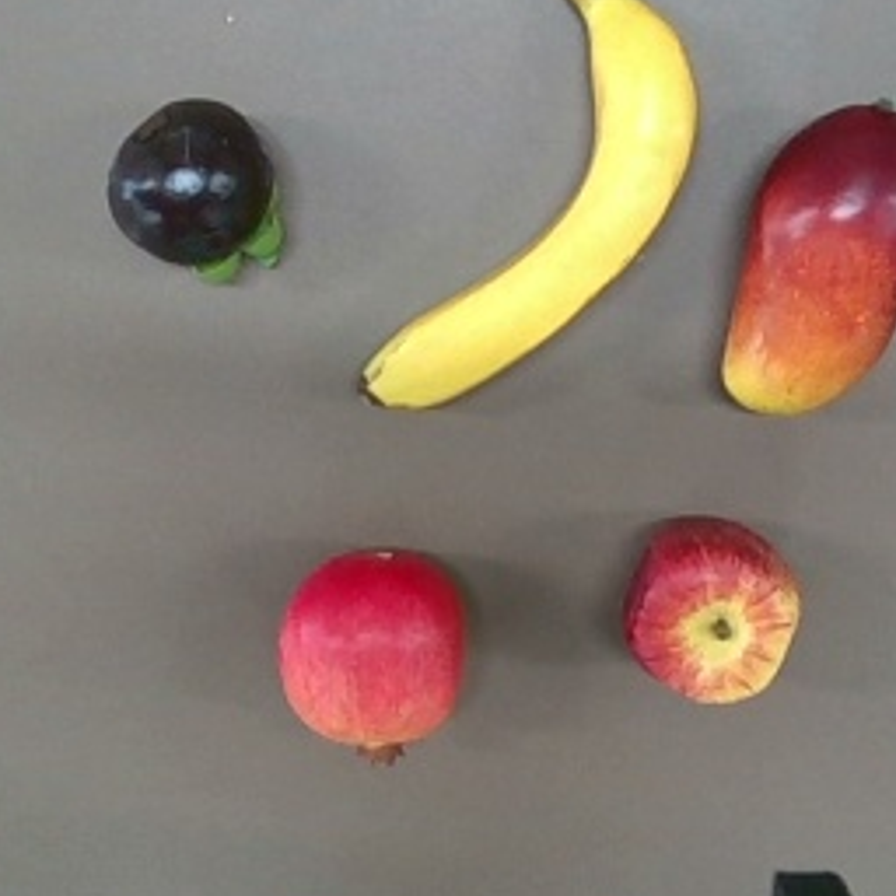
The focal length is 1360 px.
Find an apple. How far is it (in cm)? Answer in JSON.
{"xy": [715, 589], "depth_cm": 51.4}
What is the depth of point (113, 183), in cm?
50.1
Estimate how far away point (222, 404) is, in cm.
56.8
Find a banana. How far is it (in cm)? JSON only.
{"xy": [505, 313], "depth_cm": 51.4}
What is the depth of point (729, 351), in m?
0.521
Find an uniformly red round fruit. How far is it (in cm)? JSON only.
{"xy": [372, 624], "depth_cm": 52.3}
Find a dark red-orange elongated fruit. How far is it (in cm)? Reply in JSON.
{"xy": [841, 215], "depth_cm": 48.6}
